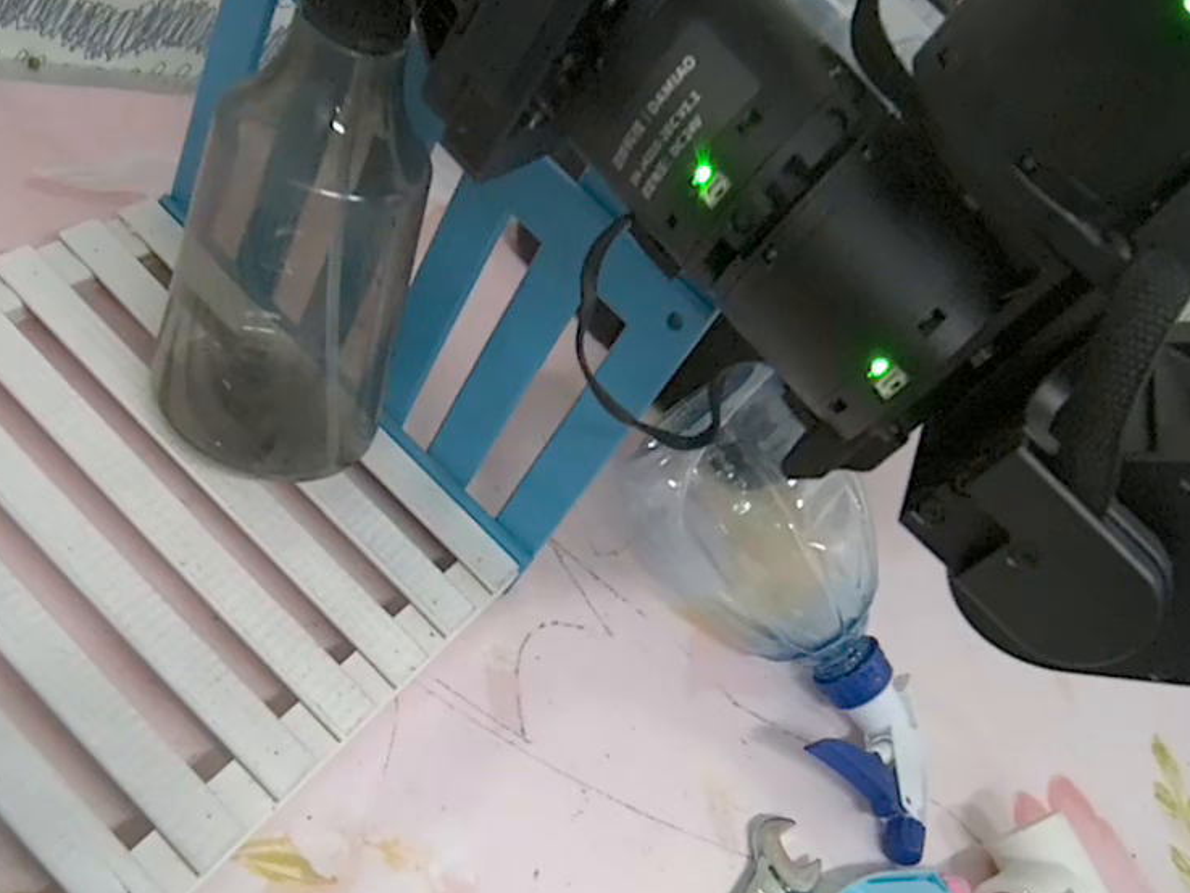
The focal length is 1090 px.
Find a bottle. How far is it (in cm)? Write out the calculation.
Position in the image: (292, 274)
Edges: (200, 172), (422, 221)
Apparent size = sqrt((422 - 200)**2 + (221 - 172)**2) = 227 px
Physical size ~ 6.9 cm
Depth = focal length * physical size / apparent size = 1090 * 6.9 / 227 = 33.1 cm
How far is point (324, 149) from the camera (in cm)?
31.1
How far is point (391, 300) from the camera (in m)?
0.359
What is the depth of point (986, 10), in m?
0.216
